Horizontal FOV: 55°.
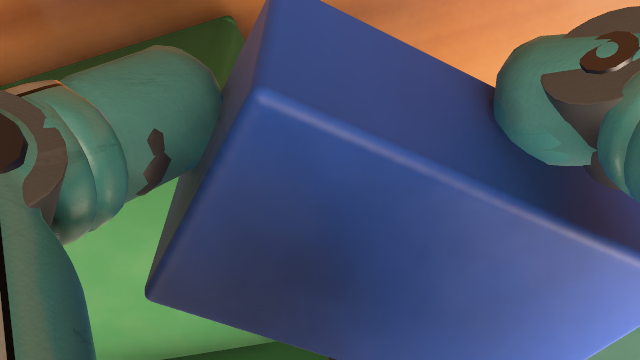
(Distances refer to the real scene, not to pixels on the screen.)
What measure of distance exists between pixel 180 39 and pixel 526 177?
14.3 cm

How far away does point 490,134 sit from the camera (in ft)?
0.337

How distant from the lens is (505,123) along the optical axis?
10.4cm

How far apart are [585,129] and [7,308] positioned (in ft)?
0.265

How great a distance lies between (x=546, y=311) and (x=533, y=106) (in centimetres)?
3.8

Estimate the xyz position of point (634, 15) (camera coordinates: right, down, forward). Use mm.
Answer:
(48, -25, 93)

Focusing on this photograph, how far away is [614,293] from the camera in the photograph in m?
0.106

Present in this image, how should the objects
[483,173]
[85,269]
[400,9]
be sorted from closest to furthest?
[483,173] → [400,9] → [85,269]

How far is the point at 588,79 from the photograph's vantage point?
90 mm

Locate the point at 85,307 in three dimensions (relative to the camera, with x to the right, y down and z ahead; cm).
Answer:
(-2.8, 1.5, 7.4)

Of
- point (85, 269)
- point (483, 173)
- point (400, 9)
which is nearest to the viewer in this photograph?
point (483, 173)

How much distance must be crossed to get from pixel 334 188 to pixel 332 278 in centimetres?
2.2

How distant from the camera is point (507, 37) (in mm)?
214

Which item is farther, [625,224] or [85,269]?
[85,269]

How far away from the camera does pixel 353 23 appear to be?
106mm

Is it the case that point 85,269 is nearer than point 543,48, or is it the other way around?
point 543,48

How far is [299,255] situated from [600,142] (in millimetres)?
50

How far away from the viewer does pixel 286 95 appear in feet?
0.270

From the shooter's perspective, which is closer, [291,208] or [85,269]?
[291,208]

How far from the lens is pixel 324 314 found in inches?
4.49

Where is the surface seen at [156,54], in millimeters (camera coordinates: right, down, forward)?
(-28, -21, 103)

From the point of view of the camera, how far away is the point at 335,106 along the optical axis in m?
0.086
